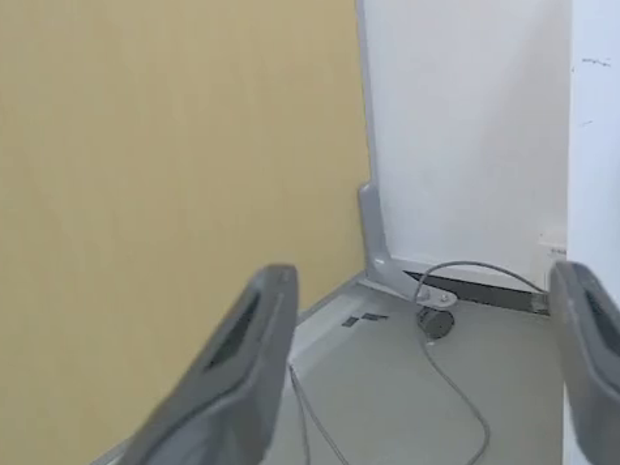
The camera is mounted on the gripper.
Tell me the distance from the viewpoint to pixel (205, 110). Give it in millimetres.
908 millimetres
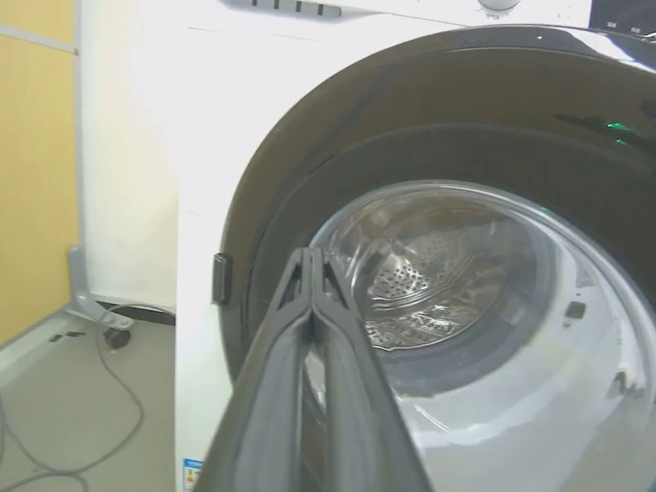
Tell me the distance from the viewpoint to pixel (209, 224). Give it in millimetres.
388 millimetres
